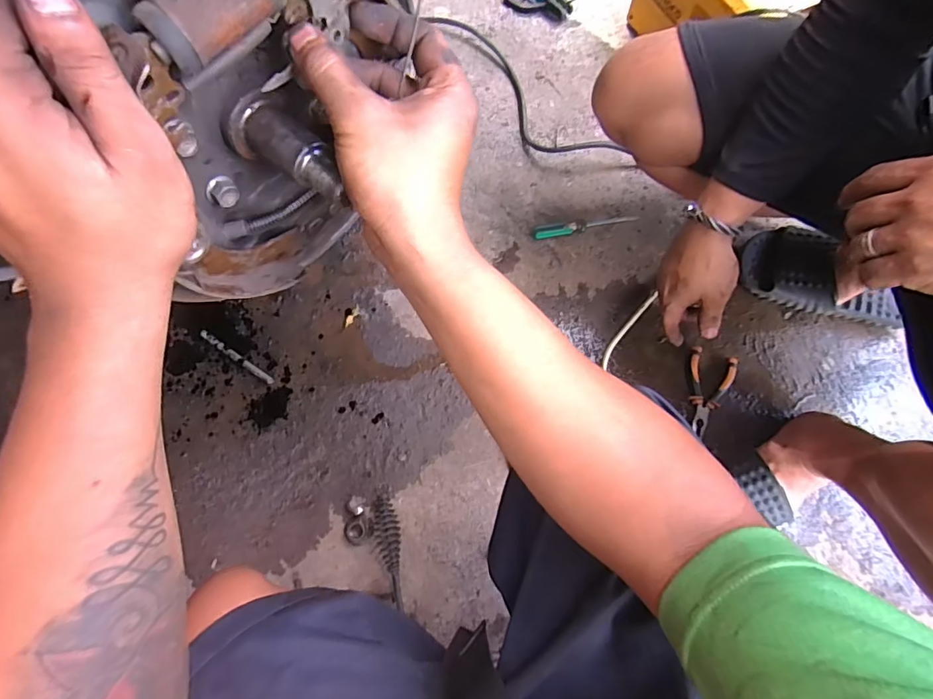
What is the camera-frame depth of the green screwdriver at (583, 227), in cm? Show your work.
Edges: (531, 234), (636, 220)
Physical size parallel to the image plane ≈ 17.7 cm
Size in pixels = √((636 − 531)² + (234 − 220)²) = 106 px
Focal length ≈ 490 px
Distance from the camera = focal length × physical size / size in pixels = 490 × 17.7 / 106 = 81.8 cm
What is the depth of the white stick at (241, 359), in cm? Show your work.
Edges: (200, 331), (274, 384)
Physical size parallel to the image plane ≈ 14.0 cm
Size in pixels = √((274 − 200)² + (384 − 331)²) = 91 px
Distance from the camera = focal length × physical size / size in pixels = 490 × 14.0 / 91 = 75.4 cm
